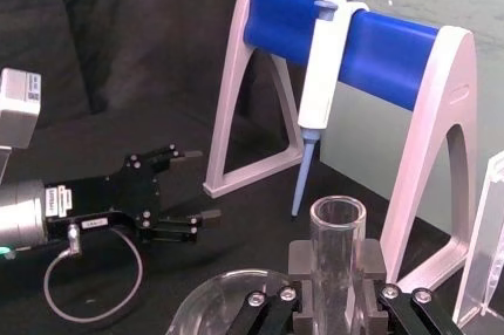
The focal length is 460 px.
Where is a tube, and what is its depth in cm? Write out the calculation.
Location: (332, 209)
Opposite edges: (311, 272), (362, 272)
Size in the image = 362 - 311 = 51 px
Real size ≈ 1.6 cm
Distance = focal length × real size / size in the image = 460 × 1.6 / 51 = 14.4 cm
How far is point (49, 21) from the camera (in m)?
0.716
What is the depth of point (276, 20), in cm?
50.5
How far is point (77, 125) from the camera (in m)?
0.780
